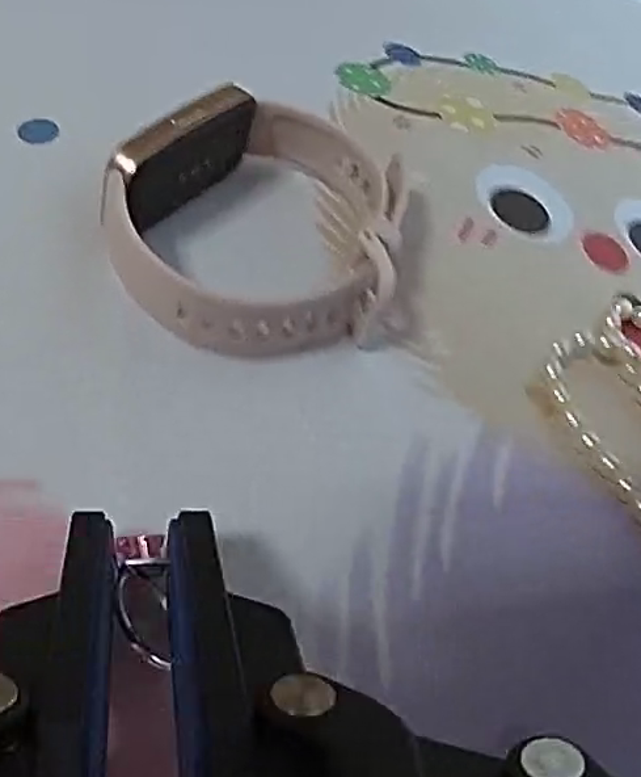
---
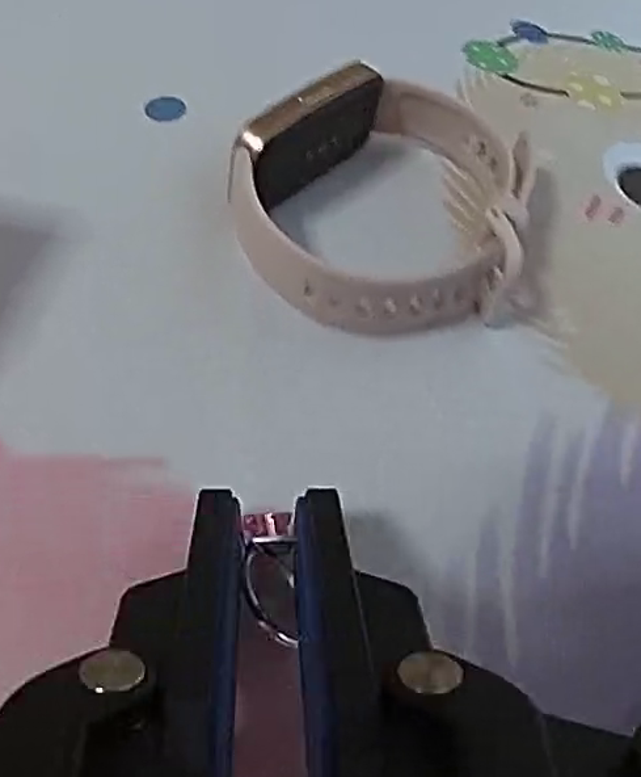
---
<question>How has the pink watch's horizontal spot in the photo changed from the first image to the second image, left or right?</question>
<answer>right</answer>
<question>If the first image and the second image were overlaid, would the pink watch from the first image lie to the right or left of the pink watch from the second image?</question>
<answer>left</answer>
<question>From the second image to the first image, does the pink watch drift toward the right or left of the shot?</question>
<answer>left</answer>
